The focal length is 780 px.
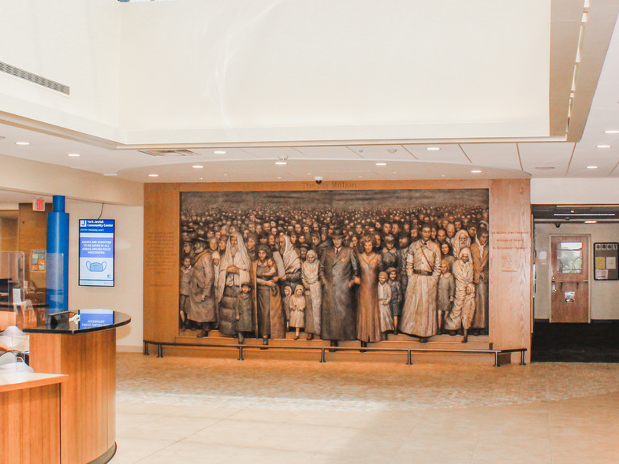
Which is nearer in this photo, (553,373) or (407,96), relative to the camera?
(407,96)

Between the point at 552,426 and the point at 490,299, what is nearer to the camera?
the point at 552,426

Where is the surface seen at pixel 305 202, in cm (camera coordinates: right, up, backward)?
(-7, 51, -1323)

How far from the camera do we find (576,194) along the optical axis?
13.0 m

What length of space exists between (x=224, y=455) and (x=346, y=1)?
5.23 metres

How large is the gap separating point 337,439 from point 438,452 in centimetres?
101

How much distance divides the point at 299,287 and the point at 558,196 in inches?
179

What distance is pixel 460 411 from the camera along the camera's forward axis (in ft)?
28.9

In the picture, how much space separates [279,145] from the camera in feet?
29.7

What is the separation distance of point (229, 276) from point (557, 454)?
7.43 meters

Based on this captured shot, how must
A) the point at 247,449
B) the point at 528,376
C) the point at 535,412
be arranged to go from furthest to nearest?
the point at 528,376 → the point at 535,412 → the point at 247,449

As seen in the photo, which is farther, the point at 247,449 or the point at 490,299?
the point at 490,299

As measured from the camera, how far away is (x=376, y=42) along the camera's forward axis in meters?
8.96

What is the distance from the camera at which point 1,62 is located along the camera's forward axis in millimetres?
7457

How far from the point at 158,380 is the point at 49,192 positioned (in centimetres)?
302

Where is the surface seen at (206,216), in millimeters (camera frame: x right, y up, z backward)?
(-1777, 278, -13488)

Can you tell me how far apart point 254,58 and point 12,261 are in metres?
3.88

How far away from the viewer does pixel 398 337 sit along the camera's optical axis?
42.4 feet

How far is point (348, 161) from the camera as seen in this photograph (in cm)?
1057

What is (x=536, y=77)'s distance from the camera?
8545 millimetres

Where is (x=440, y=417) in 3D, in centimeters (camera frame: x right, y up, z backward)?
(139, -198, -846)

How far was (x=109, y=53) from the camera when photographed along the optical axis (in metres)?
9.29

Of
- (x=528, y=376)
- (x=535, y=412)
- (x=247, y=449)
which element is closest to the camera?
(x=247, y=449)
